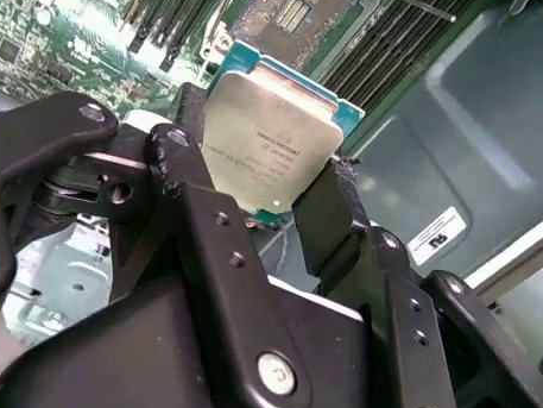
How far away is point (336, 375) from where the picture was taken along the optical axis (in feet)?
0.262

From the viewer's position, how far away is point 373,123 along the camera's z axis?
317 mm

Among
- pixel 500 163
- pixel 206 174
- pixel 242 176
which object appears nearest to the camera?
pixel 206 174

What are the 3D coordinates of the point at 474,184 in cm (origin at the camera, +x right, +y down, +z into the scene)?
(9.5, -0.9, 22.9)

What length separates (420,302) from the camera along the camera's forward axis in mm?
100

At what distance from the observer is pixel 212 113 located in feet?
0.451

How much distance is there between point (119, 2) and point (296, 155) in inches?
6.94

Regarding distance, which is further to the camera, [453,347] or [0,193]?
[453,347]

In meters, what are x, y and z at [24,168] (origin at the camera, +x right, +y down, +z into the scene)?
(-0.042, -0.006, 0.076)

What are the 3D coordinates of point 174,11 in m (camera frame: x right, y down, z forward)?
(-0.056, -0.110, 0.259)

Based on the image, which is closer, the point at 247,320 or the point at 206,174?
the point at 247,320

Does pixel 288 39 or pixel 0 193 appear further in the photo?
pixel 288 39

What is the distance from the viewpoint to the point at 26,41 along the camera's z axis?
264mm

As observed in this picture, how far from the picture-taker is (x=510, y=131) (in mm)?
228

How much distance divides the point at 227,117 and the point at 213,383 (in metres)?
0.090

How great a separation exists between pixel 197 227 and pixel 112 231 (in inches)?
1.47

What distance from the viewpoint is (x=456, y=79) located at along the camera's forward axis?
10.95 inches

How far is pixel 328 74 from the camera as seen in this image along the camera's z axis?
294mm

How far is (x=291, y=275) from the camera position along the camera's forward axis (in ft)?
1.062

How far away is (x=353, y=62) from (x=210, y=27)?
0.089 meters

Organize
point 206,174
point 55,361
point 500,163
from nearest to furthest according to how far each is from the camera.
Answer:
point 55,361, point 206,174, point 500,163

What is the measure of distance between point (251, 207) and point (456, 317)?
7.3 centimetres

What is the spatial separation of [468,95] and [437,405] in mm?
222
